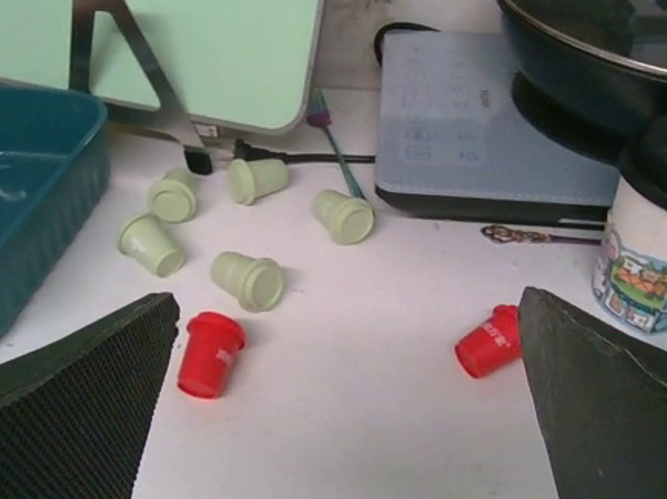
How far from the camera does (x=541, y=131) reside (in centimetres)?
47.8

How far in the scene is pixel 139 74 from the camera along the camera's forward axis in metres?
0.50

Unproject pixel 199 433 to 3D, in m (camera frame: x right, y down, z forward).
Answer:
(-0.074, 0.102, 0.337)

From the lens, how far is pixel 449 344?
0.39m

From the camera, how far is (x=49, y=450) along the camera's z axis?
9.2cm

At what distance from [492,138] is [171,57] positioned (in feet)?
0.88

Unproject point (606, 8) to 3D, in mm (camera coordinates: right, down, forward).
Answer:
(199, -176, 428)

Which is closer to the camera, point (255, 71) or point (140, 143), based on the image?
point (255, 71)

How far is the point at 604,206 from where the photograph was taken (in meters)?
0.42

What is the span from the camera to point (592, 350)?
0.337 feet

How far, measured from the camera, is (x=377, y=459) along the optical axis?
1.072 ft

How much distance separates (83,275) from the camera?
0.43 meters

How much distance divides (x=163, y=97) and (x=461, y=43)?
30.2 cm

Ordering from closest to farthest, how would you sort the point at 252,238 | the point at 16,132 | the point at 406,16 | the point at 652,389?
the point at 652,389
the point at 252,238
the point at 16,132
the point at 406,16

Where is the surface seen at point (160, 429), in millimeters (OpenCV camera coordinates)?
(-96, 100, 339)

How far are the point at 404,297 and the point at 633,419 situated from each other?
1.069 feet

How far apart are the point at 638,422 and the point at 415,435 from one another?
0.26 m

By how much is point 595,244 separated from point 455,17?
304 millimetres

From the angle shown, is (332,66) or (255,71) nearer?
(255,71)

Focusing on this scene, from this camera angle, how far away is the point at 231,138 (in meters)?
0.51

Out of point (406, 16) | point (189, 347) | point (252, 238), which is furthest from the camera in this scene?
point (406, 16)

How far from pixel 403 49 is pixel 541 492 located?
42.6 cm

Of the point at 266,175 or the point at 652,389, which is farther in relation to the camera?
the point at 266,175
